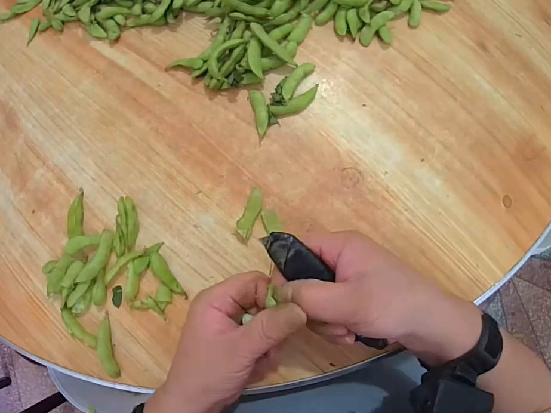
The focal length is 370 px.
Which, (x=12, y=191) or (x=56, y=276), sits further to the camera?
(x=12, y=191)

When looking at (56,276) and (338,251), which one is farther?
(56,276)

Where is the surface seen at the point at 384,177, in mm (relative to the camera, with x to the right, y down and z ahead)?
(96, -27, 315)

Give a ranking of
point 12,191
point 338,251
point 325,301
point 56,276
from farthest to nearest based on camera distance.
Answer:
1. point 12,191
2. point 56,276
3. point 338,251
4. point 325,301

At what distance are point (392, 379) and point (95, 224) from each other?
32.2 cm

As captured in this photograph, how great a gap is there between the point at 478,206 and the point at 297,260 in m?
0.199

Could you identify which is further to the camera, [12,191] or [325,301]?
[12,191]

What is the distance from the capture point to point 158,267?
11.62 inches

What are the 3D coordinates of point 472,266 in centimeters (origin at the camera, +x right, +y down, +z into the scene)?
(18.4, 5.2, 30.2)

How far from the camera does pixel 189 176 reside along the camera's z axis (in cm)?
31.5

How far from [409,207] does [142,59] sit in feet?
0.971

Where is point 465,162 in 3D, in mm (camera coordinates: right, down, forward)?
(183, -46, 318)

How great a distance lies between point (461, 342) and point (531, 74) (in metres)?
0.331

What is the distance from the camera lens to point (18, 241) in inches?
12.11

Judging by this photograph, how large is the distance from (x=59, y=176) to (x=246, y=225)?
0.642 ft

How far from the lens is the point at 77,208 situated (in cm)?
30.3

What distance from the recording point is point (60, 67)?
13.29 inches

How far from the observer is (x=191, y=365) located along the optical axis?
0.221 m

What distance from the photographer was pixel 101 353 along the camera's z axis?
28.2 centimetres

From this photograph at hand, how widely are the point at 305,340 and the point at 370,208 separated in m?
0.127

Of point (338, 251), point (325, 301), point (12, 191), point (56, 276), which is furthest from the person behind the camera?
point (12, 191)

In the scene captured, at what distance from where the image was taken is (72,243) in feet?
0.957

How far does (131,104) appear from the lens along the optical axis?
0.326 meters
